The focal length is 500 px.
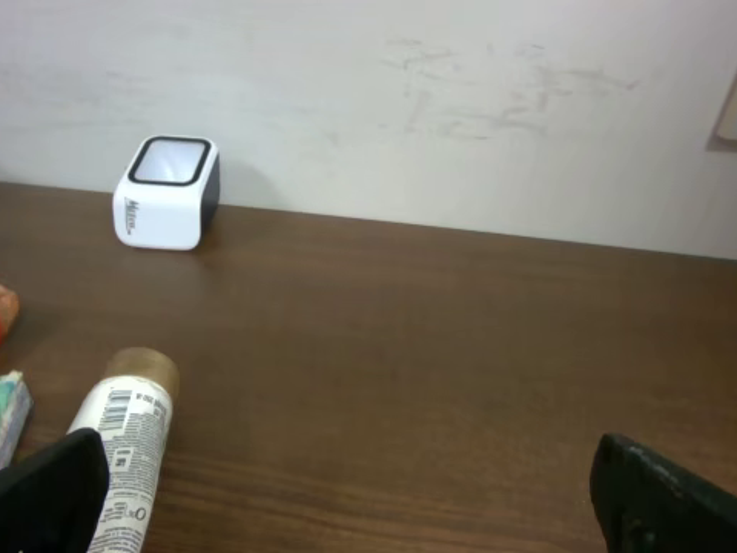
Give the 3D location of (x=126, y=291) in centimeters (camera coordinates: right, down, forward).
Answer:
(-22.1, 1.3, 44.5)

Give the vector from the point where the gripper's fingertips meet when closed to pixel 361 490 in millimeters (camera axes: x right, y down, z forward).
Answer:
(0, 90, 194)

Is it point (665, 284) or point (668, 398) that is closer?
point (668, 398)

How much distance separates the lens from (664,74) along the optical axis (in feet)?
1.756

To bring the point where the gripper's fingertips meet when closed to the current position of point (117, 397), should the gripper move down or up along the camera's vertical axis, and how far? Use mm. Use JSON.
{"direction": "down", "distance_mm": 32}

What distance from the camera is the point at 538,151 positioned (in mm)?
584

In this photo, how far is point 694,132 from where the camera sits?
1.846 ft

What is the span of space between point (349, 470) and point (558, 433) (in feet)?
0.490

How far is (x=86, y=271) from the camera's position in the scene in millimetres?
467

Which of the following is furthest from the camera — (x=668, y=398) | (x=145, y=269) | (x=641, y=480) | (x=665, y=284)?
(x=665, y=284)

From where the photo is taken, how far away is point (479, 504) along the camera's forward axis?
0.290 metres

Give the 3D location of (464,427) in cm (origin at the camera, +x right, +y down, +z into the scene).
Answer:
(6.5, 10.3, 34.1)

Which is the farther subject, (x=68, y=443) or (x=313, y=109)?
(x=313, y=109)

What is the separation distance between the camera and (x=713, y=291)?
1.828 feet

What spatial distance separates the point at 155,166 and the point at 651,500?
1.789ft

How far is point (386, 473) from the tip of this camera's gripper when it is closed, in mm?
223

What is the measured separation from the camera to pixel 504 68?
54.3 cm

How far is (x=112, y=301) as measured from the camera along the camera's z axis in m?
0.428

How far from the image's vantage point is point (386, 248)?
1.877 ft

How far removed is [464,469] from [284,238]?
13.43 inches

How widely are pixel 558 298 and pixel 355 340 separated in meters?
0.225

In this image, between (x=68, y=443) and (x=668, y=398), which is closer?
(x=68, y=443)

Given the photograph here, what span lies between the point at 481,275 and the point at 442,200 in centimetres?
12.8

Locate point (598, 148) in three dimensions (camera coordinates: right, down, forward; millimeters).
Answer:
(262, -146, 578)

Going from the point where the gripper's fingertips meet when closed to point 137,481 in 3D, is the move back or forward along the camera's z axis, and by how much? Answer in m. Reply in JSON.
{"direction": "forward", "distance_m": 0.138}

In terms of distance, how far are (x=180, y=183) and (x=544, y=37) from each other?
41.0 centimetres

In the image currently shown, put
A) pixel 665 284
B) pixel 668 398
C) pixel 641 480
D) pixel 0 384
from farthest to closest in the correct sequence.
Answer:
pixel 665 284
pixel 668 398
pixel 0 384
pixel 641 480
